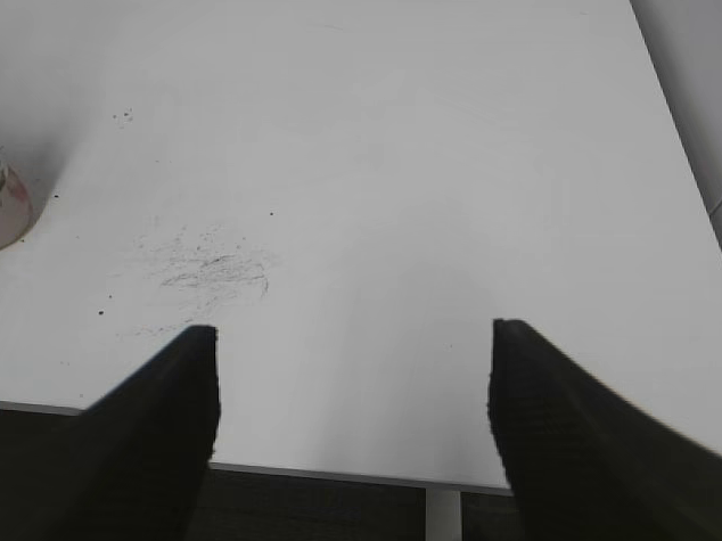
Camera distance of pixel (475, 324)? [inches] Along the camera's viewing axis, pixel (475, 324) is 15.4 in out.
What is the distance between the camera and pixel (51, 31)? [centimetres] From the lens, pixel (51, 31) is about 55.5 cm away.
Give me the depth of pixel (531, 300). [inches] The distance from the camera to pixel (531, 300) is 15.9 in.
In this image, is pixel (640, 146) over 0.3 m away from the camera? Yep.
